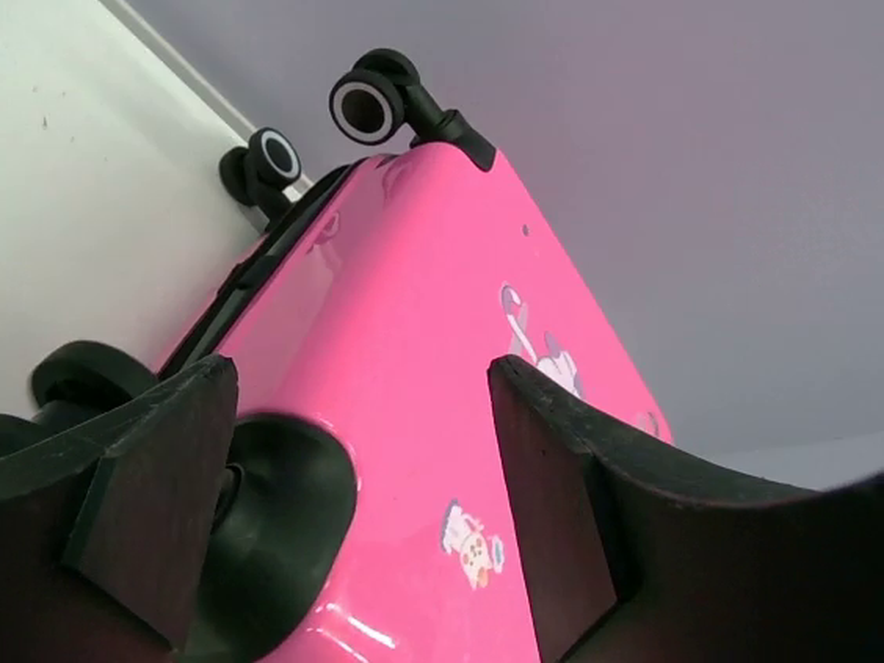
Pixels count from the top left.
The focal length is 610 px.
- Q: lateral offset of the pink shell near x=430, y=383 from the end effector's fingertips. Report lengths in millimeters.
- right: 26 mm
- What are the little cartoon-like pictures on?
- The pink suitcase
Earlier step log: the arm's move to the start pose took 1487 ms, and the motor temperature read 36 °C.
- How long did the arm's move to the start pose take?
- 1487 ms
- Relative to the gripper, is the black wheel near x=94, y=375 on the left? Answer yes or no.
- yes
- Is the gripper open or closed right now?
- The gripper is open, with a wide gap between its two fingers.
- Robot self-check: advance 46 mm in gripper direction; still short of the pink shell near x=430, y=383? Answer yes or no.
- yes
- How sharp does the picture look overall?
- A bit soft, but clear enough
